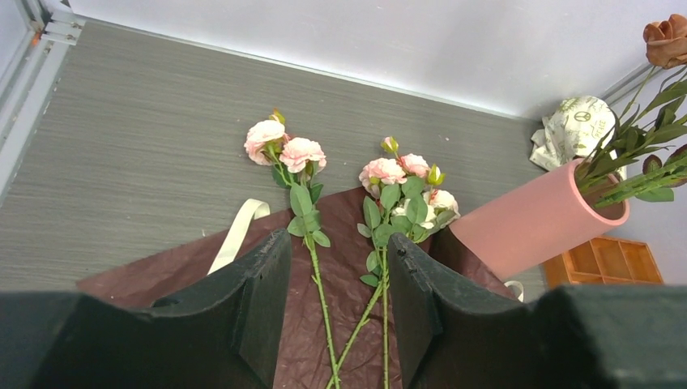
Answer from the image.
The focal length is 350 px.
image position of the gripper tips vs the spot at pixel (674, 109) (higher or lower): lower
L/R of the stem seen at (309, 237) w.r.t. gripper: left
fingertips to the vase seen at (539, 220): 37.0 cm
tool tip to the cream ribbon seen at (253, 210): 39.7 cm
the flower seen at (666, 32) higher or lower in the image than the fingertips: higher
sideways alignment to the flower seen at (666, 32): 29.0 cm right
